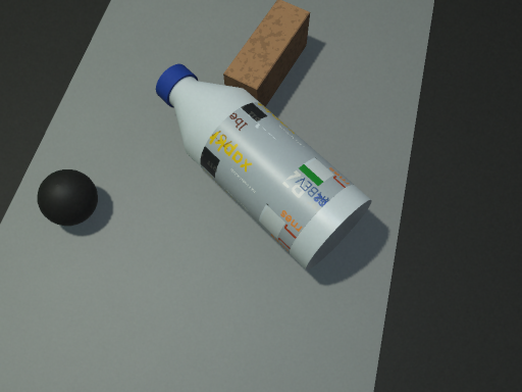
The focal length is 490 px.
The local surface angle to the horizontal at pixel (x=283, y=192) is 26 deg.
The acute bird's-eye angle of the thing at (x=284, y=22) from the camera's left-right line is 60 deg.
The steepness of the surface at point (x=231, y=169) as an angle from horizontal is 51 deg.
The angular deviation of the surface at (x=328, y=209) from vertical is 84 deg.
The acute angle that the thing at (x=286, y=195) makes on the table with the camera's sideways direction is 46 deg.
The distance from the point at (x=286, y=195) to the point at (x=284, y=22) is 6.1 inches.
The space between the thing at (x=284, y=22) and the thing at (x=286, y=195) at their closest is 0.2 inches.
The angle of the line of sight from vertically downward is 23 deg.
